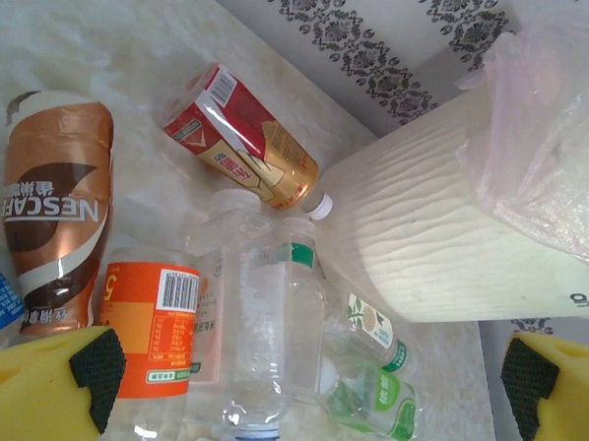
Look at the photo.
> If the gripper moves 300 millimetres in the direction it points, is it still short of the brown Nescafe bottle located at <57, 167>, or not?
No.
> How far do the fingertips need to slide left or right to match up with the brown Nescafe bottle located at <57, 167>?
Left: 140 millimetres.
